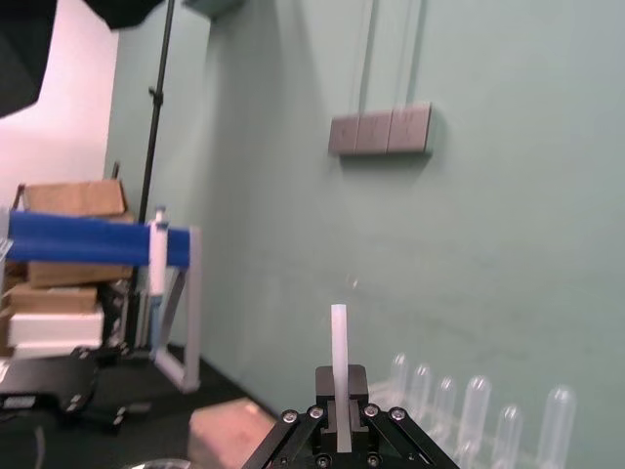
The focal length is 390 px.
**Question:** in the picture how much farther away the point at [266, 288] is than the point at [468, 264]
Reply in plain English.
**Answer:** Something like 16.7 inches.

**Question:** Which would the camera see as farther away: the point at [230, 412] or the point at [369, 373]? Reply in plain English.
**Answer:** The point at [369, 373] is the more distant one.

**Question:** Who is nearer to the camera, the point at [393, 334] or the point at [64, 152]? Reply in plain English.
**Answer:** That would be the point at [393, 334].

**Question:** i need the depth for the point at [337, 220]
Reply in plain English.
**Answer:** Approximately 36.7 inches.

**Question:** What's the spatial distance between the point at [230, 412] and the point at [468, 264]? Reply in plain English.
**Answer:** Around 18.4 inches, point to point.

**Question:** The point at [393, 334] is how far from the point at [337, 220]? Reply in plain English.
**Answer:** Looks like 11.8 inches.

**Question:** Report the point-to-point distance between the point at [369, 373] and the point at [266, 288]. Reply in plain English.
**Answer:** Around 16.3 inches, point to point.

